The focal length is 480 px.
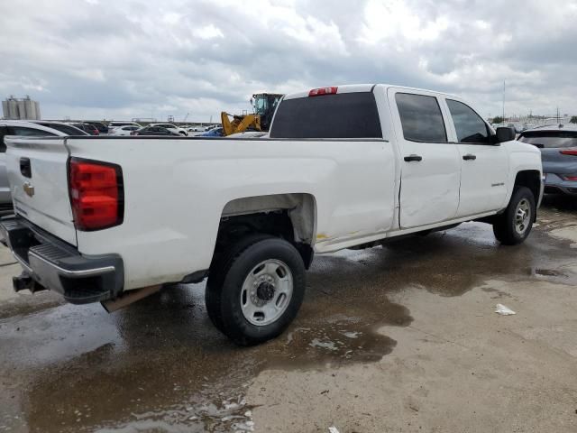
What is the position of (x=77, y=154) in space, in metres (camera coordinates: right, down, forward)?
(-1.16, -0.34, 2.62)

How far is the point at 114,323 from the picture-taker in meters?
4.05

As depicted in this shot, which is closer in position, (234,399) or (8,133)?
(234,399)

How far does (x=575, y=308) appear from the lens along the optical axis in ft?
14.4

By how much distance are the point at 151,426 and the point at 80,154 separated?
1542 millimetres

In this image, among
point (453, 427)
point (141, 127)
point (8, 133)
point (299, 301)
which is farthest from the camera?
point (141, 127)

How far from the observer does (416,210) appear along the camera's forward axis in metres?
4.64

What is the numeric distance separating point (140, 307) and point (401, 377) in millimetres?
2468

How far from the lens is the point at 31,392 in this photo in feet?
9.78

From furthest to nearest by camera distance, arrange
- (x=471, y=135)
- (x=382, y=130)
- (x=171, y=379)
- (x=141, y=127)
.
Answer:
1. (x=141, y=127)
2. (x=471, y=135)
3. (x=382, y=130)
4. (x=171, y=379)

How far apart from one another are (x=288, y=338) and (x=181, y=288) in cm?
164

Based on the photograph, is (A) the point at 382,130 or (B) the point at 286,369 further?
(A) the point at 382,130

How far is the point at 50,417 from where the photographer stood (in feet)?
8.95

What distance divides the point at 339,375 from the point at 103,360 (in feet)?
5.48

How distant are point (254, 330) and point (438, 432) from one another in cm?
142

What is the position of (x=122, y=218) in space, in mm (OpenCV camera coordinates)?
(-941, 13, 2711)

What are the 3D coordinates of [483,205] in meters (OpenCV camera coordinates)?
(2.31, -0.13, 5.68)

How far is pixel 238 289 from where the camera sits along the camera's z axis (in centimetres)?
330

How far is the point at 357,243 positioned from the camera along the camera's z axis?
13.9 feet

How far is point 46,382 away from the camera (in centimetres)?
310

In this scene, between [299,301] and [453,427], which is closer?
[453,427]

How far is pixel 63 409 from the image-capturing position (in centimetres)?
281

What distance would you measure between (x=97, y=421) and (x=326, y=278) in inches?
121
